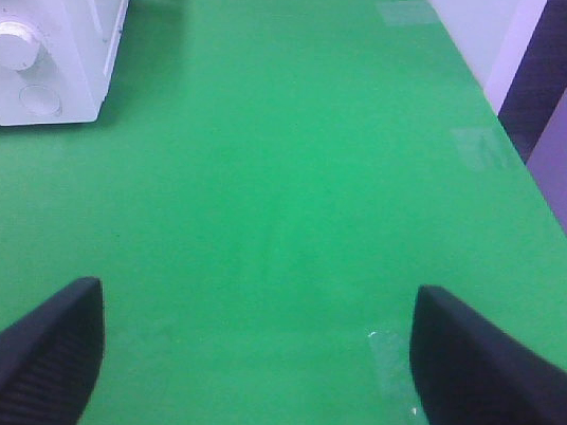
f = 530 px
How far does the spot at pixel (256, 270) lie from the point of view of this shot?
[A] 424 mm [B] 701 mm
A
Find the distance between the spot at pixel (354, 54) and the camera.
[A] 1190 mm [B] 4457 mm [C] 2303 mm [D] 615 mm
D
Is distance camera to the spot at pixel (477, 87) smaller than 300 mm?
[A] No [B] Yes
A
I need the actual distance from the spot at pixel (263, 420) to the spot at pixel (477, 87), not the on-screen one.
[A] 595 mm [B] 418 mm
B
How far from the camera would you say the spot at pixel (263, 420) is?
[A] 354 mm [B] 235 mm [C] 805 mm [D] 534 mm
A
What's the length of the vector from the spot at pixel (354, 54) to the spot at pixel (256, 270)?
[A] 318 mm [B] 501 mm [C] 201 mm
A
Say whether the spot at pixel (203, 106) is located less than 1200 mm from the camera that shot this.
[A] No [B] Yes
B
